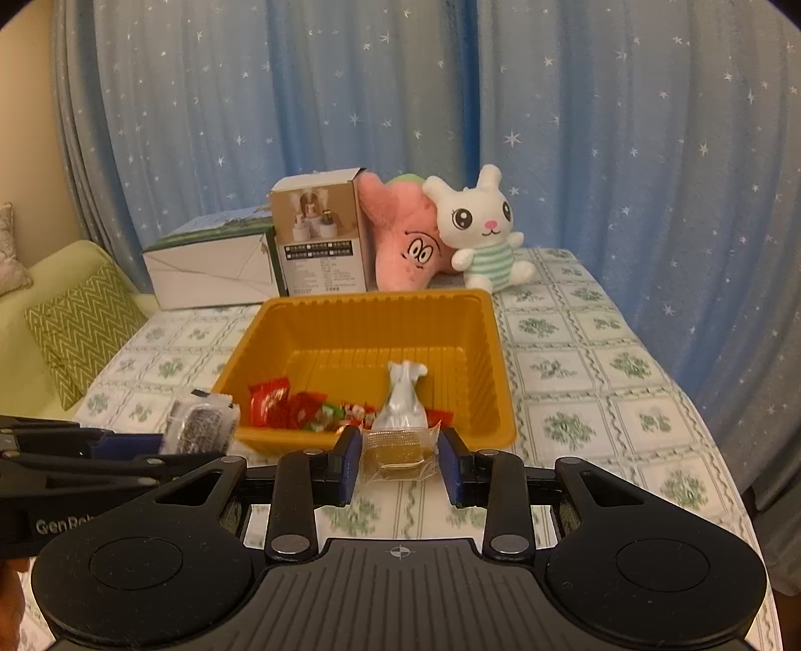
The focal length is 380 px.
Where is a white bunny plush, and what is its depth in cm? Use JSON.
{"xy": [474, 218], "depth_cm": 48.1}
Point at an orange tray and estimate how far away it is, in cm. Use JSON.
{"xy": [335, 346], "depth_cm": 45.5}
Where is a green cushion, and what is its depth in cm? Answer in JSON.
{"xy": [79, 328], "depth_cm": 87.5}
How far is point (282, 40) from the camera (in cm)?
62.6
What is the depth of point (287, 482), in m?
0.078
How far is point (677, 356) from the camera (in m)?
0.713
